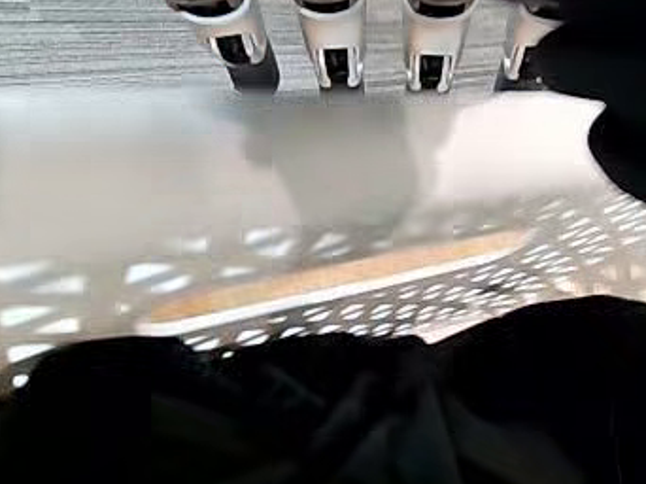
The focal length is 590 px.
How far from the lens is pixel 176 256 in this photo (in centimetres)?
14.1

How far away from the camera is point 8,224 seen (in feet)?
0.396

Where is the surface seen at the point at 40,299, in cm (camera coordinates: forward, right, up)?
(13.5, -5.8, -1.2)

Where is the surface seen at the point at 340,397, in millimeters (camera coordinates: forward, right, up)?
(165, 5, -42)

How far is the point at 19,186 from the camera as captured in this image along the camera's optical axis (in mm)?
119

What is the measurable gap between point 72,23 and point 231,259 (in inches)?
26.66

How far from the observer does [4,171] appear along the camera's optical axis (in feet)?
0.385

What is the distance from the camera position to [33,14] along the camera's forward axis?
706mm

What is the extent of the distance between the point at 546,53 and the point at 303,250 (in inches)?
3.85

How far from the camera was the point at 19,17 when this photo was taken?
70.4cm

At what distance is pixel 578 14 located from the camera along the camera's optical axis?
6.2cm

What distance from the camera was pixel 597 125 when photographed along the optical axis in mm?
74

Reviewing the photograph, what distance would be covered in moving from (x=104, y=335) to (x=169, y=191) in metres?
0.040

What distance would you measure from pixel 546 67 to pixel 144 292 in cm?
10.7

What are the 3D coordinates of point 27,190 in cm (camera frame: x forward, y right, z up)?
(12.0, -5.5, 1.0)

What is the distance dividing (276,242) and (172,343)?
38 mm

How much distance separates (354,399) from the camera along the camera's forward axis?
164 millimetres
